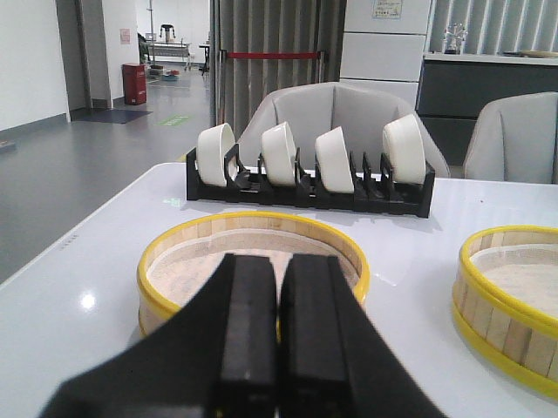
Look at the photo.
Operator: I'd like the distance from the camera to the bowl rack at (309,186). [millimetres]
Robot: Depth: 736 millimetres.
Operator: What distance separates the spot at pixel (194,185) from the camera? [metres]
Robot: Close to 0.723 metres.
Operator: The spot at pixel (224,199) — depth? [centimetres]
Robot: It's roughly 72.4 centimetres from the lens.
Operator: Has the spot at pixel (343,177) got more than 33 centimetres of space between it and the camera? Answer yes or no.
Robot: yes
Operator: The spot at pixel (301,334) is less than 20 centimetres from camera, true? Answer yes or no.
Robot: yes
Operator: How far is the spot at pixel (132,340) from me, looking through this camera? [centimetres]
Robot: I'd estimate 39.6 centimetres.
